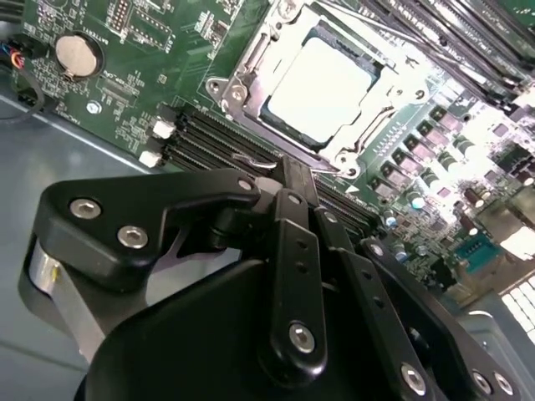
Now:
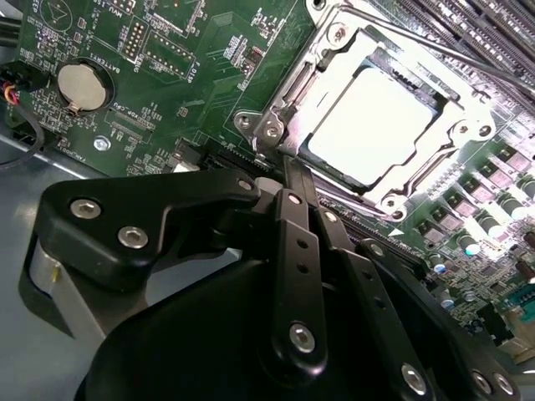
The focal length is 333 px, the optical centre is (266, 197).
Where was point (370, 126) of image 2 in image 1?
[319, 89]
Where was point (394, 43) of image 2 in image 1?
[336, 17]
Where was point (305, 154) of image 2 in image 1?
[266, 115]
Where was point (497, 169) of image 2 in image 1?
[432, 128]
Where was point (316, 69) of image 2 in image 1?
[271, 39]
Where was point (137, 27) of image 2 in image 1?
[122, 5]
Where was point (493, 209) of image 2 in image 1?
[434, 166]
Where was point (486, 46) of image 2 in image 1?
[413, 20]
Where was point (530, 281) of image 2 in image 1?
[470, 233]
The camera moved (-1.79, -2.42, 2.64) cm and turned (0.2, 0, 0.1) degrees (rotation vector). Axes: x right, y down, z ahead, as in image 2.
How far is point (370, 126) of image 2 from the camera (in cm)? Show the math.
Same point in image 1: (319, 89)
Lens distortion: small
Corrected for the turn = (319, 89) rotated by (-0.2, 0, -0.1) degrees = (319, 90)
Shift in x = 319 - 370 = -51 px
Pixels from centre = 319 - 266 = 53 px
Depth = (focal length * move right - pixels from centre * move ahead) / shift = (333 * (-1.79) - 53 * 2.64) / (-51) = (-596.07 - 139.92) / (-51) = -735.99 / (-51) = 14.4 cm
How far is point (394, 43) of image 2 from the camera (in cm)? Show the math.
Same point in image 1: (336, 17)
Lens distortion: small
Corrected for the turn = (336, 17) rotated by (-0.2, 0, -0.1) degrees = (336, 18)
Shift in x = 336 - 394 = -58 px
Pixels from centre = 336 - 266 = 70 px
Depth = (focal length * move right - pixels from centre * move ahead) / shift = (333 * (-1.79) - 70 * 2.64) / (-58) = (-596.07 - 184.8) / (-58) = -780.87 / (-58) = 13.5 cm
